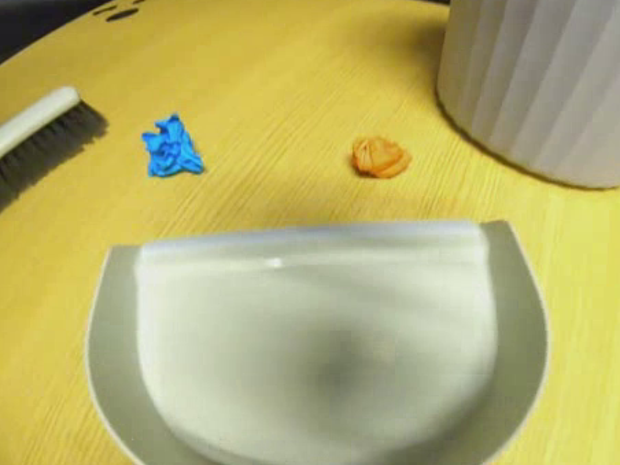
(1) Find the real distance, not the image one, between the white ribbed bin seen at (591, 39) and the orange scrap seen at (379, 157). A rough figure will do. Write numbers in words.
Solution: fourteen centimetres
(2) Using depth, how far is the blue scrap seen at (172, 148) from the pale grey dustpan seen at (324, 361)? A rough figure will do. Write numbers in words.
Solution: eighteen centimetres
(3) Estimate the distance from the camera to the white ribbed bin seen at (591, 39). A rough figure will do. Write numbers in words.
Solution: fifteen centimetres
